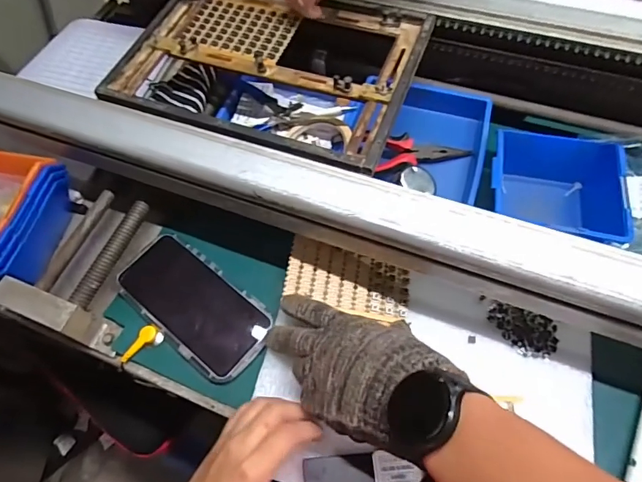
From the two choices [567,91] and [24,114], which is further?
[567,91]

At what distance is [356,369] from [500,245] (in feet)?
0.47

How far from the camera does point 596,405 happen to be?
38.8 centimetres

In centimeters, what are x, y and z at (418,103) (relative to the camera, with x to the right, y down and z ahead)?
(12.1, -17.1, 54.9)

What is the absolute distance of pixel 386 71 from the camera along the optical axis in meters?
0.45

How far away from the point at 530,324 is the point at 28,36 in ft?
4.52

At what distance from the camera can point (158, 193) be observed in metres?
0.48

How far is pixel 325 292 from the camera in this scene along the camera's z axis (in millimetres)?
428

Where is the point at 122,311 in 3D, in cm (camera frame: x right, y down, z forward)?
(-20.1, 7.1, 44.5)

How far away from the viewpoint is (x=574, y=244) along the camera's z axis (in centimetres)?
34.1

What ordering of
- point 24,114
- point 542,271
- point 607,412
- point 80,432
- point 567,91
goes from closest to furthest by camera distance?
point 542,271 < point 607,412 < point 24,114 < point 567,91 < point 80,432

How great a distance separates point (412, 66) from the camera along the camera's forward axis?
446 mm

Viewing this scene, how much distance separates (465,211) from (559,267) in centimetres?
7.8

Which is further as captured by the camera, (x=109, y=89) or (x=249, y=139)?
(x=109, y=89)

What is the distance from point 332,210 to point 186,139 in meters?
0.15

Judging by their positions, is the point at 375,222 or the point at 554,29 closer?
the point at 375,222

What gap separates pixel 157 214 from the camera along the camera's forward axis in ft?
1.62

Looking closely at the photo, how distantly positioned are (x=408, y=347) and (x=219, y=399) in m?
0.19

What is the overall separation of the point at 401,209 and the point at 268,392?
0.663 feet

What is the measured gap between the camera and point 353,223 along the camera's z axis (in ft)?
1.19

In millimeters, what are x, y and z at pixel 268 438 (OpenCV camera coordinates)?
(-39, 147, 332)

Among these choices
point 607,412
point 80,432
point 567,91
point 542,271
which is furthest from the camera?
point 80,432

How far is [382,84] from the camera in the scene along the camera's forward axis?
0.43 meters
